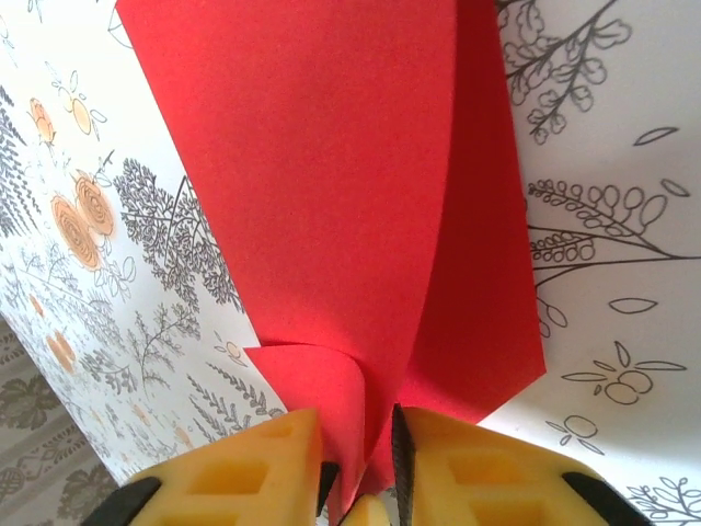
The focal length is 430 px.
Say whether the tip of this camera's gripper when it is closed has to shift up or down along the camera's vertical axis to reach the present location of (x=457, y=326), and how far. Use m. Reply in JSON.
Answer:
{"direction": "up", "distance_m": 0.022}

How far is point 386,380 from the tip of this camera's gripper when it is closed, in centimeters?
1.6

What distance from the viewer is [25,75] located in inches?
6.60

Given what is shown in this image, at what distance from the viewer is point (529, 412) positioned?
9.2cm

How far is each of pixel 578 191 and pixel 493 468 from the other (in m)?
0.047

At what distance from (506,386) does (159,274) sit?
0.141 m

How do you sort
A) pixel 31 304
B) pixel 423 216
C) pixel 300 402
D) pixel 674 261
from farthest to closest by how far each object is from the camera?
pixel 31 304 > pixel 300 402 > pixel 423 216 > pixel 674 261

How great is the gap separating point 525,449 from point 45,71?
195 mm

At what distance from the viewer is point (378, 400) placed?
0.353ft

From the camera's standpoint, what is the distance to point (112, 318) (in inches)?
9.27

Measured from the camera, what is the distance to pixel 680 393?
71 millimetres

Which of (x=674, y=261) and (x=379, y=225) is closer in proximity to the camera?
(x=674, y=261)

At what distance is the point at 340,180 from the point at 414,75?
2.8 cm

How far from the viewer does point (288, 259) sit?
0.115 meters

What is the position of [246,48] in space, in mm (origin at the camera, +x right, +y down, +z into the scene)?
(-23, -47, 93)

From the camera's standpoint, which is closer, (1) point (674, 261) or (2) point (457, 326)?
(1) point (674, 261)

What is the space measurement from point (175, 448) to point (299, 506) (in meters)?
0.252

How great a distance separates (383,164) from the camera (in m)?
0.085

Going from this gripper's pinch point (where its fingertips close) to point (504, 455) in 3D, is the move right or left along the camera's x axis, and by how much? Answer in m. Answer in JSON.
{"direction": "right", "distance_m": 0.023}

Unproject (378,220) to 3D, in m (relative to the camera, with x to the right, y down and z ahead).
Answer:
(0.005, -0.009, 0.092)

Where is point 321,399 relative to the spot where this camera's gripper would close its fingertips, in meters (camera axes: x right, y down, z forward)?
(-0.011, 0.005, 0.032)

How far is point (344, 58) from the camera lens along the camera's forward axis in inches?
3.15

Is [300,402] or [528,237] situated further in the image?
[300,402]

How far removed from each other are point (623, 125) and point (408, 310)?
2.12 inches

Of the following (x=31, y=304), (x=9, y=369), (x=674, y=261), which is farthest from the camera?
(x=9, y=369)

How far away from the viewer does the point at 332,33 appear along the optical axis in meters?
0.079

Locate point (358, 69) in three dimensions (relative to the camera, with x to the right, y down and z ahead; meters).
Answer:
(0.001, -0.036, 0.079)
